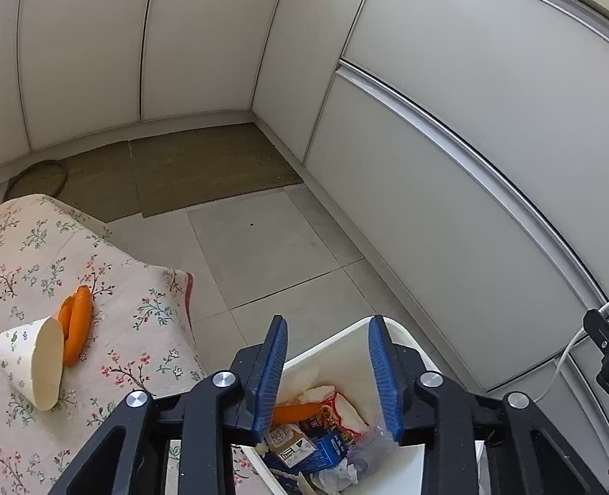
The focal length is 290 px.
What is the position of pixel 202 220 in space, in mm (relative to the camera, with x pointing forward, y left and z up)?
(709, 257, 68)

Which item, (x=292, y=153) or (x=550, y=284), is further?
(x=292, y=153)

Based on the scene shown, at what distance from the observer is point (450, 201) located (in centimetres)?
46.3

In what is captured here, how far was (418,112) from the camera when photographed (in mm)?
459

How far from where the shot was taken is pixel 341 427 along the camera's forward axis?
1.292 feet

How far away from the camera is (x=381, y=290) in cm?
70.7

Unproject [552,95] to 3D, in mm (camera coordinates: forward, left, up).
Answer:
(257, -337, 217)

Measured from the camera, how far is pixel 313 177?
2.598 ft

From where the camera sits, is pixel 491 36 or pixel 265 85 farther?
pixel 265 85

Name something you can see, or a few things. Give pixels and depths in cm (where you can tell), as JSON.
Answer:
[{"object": "paper cup", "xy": [35, 362]}, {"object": "cloth-covered counter", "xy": [5, 274]}, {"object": "blue carton", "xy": [325, 452], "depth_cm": 36.1}]

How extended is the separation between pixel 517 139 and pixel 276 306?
54.7 cm

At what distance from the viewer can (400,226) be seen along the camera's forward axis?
0.578 meters

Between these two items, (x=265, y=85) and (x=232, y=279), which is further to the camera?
(x=265, y=85)

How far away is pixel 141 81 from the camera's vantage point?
0.684 metres

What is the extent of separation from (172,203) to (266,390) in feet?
2.440

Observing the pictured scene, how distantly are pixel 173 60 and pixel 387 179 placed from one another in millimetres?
717

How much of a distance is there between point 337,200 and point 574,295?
0.567m

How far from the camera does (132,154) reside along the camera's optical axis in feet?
2.625
